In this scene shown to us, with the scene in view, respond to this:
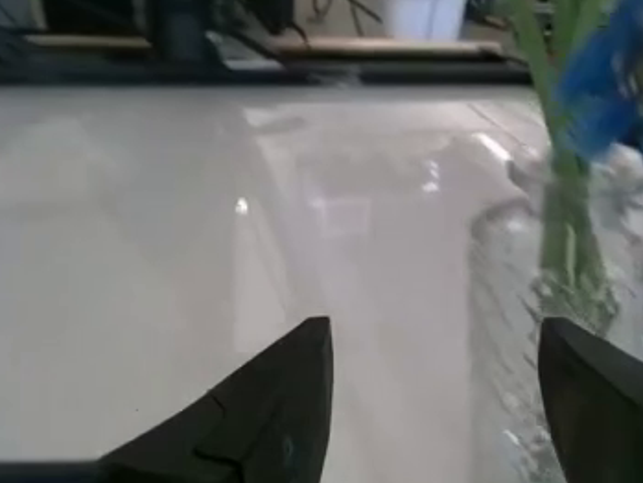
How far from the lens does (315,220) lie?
1.236ft

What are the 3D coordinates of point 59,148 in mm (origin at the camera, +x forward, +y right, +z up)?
(435, -181, 65)

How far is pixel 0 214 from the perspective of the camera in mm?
360

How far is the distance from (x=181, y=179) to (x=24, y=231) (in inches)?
3.98

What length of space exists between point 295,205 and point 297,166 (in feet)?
0.187

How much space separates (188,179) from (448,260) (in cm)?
18.3

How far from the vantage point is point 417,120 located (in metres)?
0.528

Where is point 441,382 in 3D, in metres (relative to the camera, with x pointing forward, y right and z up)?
(0.265, 0.055, -0.064)

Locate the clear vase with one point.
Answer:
(509,338)

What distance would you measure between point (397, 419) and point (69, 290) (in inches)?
6.86

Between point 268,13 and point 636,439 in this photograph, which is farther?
point 268,13

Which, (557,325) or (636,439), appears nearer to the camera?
(636,439)

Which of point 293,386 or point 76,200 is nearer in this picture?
point 293,386

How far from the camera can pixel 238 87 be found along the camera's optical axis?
559 mm

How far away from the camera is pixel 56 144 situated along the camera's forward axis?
1.443ft

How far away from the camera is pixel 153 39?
55.0 cm

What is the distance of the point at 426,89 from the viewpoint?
0.596 metres

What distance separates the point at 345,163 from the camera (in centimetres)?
44.4
